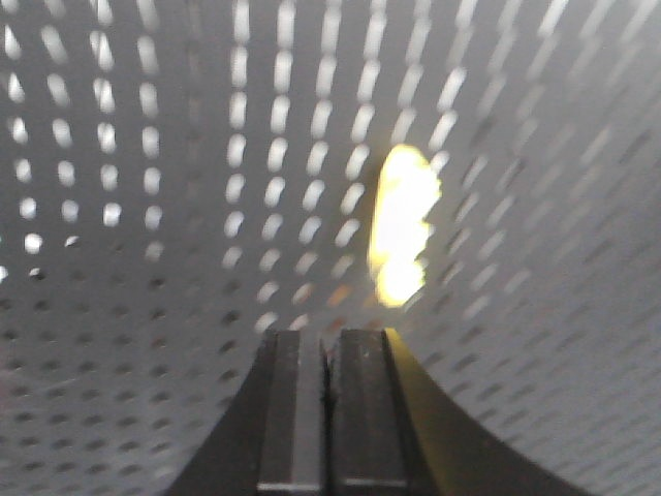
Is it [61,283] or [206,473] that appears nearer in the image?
[206,473]

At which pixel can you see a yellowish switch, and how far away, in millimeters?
(403, 227), 180 millimeters

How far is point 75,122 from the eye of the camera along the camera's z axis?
7.26 inches

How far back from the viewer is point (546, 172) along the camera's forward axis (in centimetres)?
20.8

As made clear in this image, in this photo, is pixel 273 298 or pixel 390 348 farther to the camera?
pixel 273 298

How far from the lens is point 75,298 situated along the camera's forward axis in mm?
219

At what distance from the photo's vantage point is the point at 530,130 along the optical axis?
0.201m

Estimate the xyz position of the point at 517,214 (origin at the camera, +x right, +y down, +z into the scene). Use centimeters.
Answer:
(8.0, -0.8, 21.5)

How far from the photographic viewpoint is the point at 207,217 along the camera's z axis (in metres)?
0.208

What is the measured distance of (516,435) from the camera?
0.892 feet

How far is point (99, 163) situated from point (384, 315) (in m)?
0.134

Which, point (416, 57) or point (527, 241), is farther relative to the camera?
point (527, 241)

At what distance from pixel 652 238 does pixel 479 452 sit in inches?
7.85

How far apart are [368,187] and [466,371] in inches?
4.30

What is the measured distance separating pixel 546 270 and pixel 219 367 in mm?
156

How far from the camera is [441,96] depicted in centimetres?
19.1

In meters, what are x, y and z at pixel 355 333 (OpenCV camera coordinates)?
(0.006, 0.021, 0.106)

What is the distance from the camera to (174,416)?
254 millimetres
